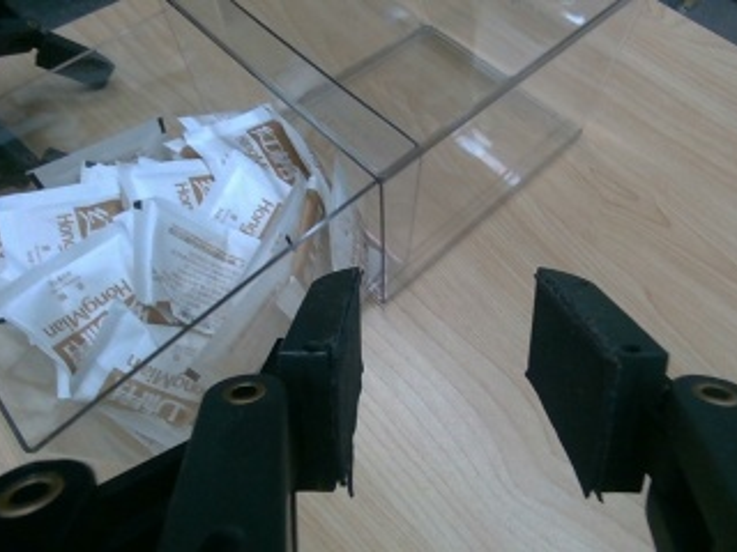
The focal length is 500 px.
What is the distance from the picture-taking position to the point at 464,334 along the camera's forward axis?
10.56 inches

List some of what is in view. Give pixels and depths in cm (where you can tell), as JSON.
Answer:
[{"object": "sachets", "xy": [137, 277], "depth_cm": 19.9}, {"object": "box wall", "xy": [378, 116]}]

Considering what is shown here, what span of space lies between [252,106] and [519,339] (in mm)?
195

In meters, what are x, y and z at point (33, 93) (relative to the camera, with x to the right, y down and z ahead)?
(-0.148, -0.081, 0.231)

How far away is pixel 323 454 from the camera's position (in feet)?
0.25

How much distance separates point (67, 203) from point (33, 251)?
0.088ft

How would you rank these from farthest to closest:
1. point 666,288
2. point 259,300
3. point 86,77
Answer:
point 666,288, point 86,77, point 259,300

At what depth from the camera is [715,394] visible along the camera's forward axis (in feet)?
0.21

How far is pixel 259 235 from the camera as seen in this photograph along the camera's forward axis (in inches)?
9.35

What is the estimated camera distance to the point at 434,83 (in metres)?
0.35

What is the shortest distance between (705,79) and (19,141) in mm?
436

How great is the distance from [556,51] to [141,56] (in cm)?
19.8

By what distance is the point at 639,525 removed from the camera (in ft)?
0.73

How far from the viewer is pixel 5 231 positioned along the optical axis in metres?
0.23

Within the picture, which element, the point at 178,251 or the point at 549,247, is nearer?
the point at 178,251

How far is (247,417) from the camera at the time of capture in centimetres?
6.4

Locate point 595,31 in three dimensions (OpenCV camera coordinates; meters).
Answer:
(0.105, -0.113, 0.223)

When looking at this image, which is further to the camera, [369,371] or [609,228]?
[609,228]
